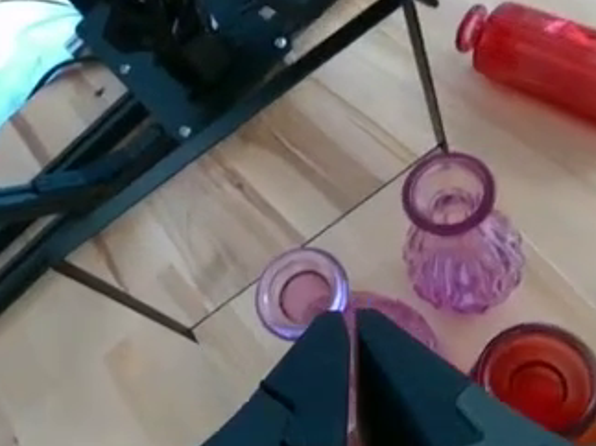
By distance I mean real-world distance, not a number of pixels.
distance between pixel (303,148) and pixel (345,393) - 405 mm.
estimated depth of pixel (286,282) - 221 mm.
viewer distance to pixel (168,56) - 461 mm.
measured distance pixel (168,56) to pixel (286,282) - 299 mm.
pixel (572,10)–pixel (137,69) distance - 354 mm.
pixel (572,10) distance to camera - 440 mm.
